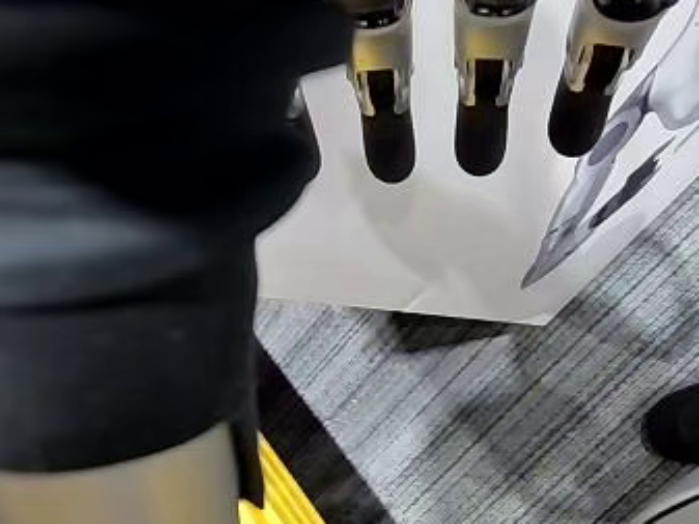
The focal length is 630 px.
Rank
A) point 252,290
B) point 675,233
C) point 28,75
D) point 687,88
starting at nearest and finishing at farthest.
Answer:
point 28,75 < point 252,290 < point 687,88 < point 675,233

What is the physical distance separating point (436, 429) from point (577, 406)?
0.14 metres

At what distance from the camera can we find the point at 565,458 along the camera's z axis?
54.2cm

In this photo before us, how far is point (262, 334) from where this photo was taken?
70.7 centimetres

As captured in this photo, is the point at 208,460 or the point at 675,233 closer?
the point at 208,460

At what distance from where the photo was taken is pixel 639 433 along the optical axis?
0.51 meters

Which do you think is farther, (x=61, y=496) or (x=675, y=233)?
(x=675, y=233)

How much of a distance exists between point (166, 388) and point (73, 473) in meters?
0.01

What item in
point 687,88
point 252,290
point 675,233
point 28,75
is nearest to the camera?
point 28,75

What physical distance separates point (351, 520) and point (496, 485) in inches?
6.49

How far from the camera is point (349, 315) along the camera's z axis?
25.82 inches

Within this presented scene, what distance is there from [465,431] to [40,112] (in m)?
0.58

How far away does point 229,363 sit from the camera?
0.07 meters

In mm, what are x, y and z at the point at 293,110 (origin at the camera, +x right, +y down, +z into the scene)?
(-5, -15, 63)

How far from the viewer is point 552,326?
1.819 feet

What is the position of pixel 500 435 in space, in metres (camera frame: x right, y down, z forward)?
(0.143, 0.166, 0.572)

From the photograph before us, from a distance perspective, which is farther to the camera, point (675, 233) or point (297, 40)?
point (675, 233)

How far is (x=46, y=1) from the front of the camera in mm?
45

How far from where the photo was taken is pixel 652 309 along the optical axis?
51.3 cm

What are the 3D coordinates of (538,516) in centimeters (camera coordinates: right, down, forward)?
(17.3, 23.6, 55.0)

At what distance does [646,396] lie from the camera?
51.2 centimetres

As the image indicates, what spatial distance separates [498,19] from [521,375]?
0.49 m

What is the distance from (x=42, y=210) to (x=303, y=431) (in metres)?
0.65
